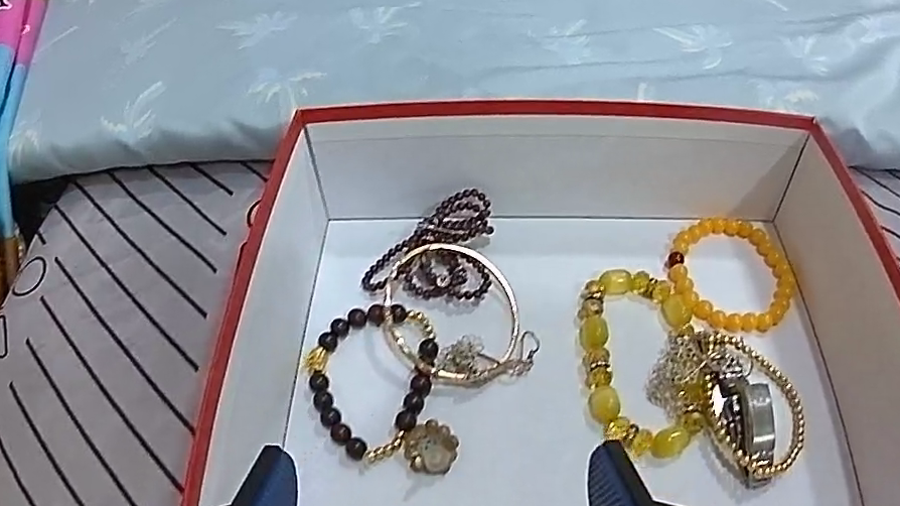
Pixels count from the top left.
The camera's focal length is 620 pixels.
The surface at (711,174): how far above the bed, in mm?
27 mm.
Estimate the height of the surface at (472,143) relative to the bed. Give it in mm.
41 mm.
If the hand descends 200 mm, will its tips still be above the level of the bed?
No.
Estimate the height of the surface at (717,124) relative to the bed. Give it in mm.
54 mm.
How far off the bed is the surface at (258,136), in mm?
25 mm.
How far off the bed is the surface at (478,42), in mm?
33 mm.
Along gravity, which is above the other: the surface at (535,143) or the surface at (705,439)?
The surface at (535,143).
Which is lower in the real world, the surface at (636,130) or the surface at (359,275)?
The surface at (359,275).
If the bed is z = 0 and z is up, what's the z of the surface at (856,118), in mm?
31 mm.
